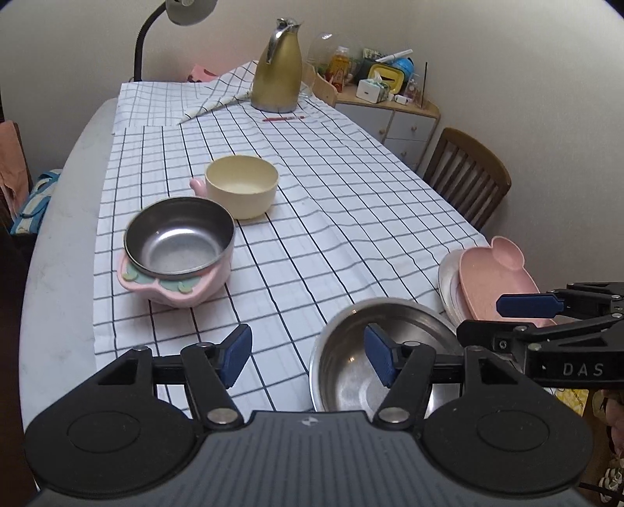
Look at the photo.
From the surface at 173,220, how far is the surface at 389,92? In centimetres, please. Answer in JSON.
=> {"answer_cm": 108.3}
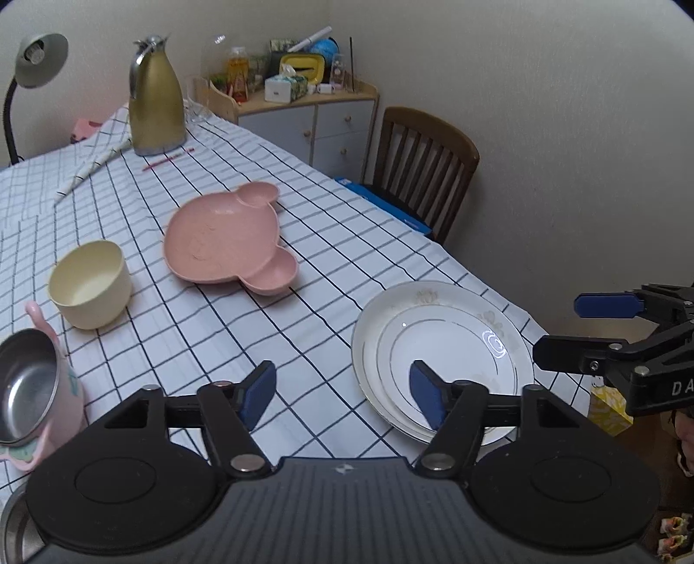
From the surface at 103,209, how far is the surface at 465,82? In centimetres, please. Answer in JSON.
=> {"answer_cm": 103.3}
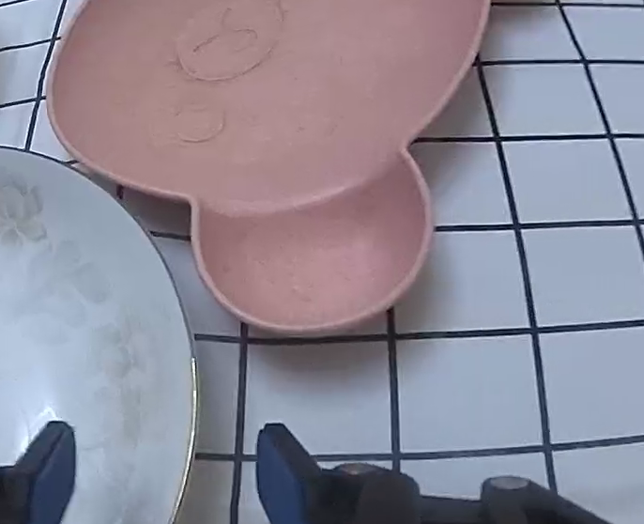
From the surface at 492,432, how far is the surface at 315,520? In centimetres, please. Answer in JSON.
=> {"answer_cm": 12.4}
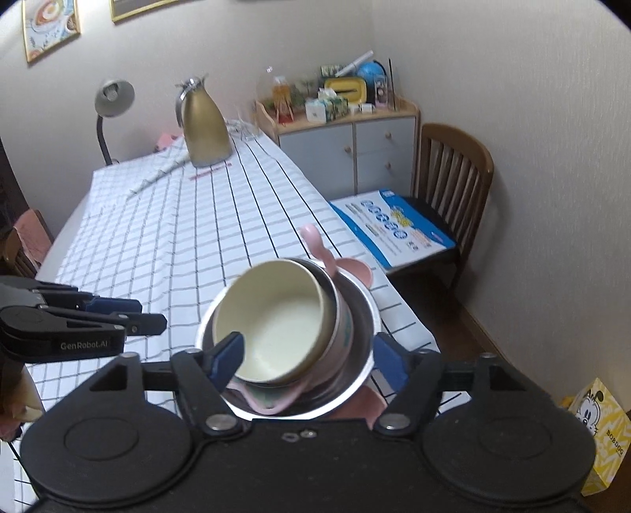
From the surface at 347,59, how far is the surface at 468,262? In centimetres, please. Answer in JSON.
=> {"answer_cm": 104.2}
